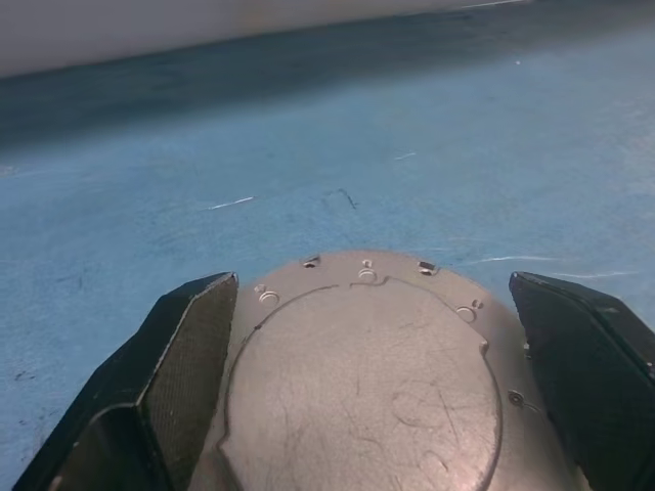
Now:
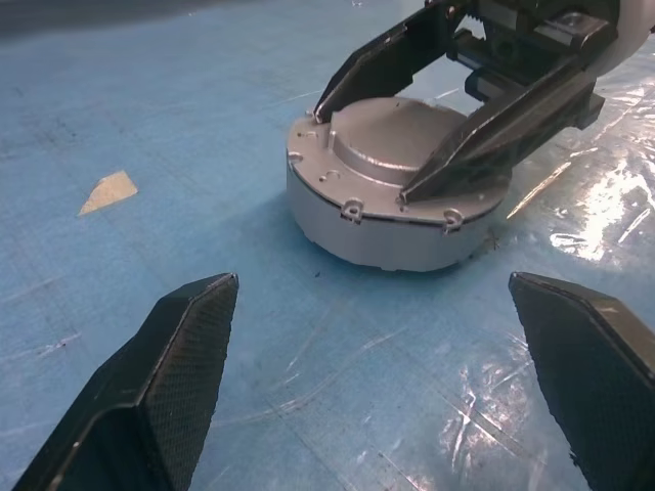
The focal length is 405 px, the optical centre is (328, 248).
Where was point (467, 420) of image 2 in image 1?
out of view
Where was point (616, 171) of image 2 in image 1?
out of view
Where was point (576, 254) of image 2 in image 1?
out of view
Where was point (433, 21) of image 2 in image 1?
out of view
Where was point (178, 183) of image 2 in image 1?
out of view
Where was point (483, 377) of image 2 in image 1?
out of view
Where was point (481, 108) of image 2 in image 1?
out of view
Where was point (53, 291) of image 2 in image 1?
out of view
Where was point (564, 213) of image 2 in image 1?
out of view
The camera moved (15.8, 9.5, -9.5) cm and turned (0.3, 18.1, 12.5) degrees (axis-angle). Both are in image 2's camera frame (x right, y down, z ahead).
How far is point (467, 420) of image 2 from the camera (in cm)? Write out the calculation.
In image 1: out of view, so can't triangulate
Estimated depth ≈ 12.3 cm
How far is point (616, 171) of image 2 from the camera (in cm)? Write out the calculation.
In image 1: out of view, so can't triangulate
Estimated depth ≈ 23.6 cm
